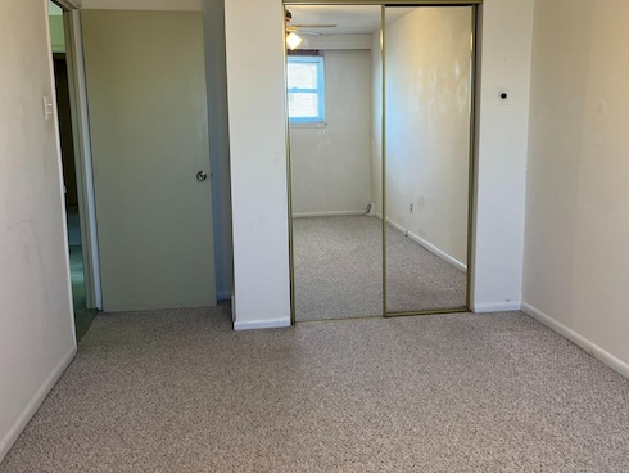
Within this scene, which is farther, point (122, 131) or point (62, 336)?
point (122, 131)

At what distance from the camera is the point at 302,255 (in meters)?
3.81

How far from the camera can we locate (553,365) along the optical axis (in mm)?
2972

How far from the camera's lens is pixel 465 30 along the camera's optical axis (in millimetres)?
3590

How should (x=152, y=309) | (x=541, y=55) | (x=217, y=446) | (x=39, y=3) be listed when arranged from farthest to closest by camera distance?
(x=152, y=309), (x=541, y=55), (x=39, y=3), (x=217, y=446)

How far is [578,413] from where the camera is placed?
8.18 feet

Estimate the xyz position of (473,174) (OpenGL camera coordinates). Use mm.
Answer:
(1090, 429, -3708)

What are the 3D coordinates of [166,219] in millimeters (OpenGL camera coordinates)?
(-1078, 128, -3962)

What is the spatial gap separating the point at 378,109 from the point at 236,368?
1951mm

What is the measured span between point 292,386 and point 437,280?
1677 millimetres

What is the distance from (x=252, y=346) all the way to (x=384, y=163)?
4.95 ft

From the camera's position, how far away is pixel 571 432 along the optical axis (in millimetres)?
2340

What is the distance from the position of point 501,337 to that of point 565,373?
53 centimetres

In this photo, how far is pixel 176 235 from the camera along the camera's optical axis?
399 centimetres

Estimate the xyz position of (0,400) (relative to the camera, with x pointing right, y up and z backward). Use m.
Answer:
(-1.27, -0.66, -2.24)

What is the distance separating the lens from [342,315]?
149 inches

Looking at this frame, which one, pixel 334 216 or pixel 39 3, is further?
pixel 334 216

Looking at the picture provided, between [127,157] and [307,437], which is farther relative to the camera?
[127,157]

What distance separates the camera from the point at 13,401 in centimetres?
237

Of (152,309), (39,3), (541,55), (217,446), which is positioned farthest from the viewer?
(152,309)

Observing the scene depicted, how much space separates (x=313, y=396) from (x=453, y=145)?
6.78ft

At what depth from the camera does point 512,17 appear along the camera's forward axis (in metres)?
3.48

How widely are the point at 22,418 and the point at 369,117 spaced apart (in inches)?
106
